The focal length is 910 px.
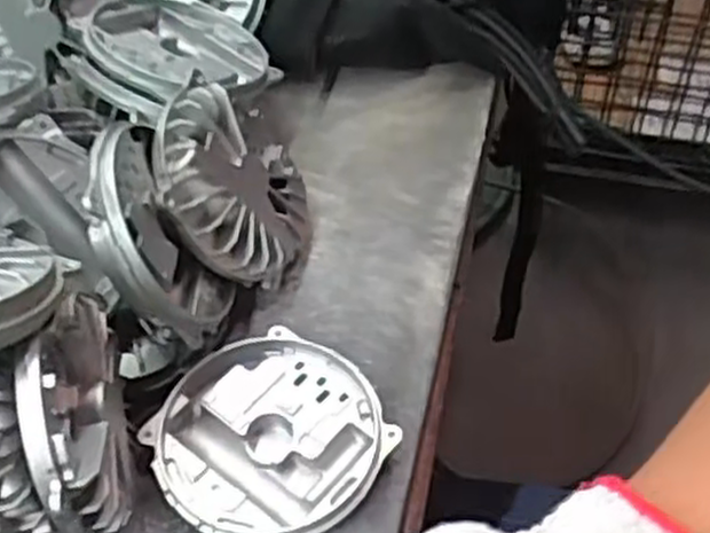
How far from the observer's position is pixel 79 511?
368 mm

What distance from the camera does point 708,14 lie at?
1358 mm

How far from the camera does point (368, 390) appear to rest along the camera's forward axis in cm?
46.5

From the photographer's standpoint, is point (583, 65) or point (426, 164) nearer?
point (426, 164)

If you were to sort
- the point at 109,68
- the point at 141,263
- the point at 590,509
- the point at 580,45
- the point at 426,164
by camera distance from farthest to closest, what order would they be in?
the point at 580,45 > the point at 426,164 > the point at 109,68 > the point at 141,263 > the point at 590,509

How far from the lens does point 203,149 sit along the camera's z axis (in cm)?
46.4

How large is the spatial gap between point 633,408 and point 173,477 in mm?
1578

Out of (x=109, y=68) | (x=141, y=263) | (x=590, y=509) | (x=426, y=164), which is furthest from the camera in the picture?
(x=426, y=164)

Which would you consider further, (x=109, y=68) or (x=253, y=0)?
(x=253, y=0)

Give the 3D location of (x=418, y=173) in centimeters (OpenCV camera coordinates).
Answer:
(4.1, -5.9, 58.0)

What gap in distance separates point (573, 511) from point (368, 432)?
0.17 m

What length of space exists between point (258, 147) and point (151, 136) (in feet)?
0.27

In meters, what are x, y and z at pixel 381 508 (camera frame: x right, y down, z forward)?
(0.013, 0.117, 0.435)

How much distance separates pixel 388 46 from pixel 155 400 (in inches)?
11.50

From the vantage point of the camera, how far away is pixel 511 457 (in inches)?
73.20

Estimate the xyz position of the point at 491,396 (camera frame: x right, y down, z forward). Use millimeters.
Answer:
(273, 259, 1800)

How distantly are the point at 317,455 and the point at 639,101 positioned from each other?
4.031 feet

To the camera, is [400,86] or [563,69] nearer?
[400,86]

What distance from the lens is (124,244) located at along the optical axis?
416 mm

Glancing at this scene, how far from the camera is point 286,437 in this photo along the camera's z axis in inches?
18.22

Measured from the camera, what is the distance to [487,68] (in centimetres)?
62.9

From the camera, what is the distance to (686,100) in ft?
4.85

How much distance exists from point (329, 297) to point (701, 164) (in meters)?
1.21
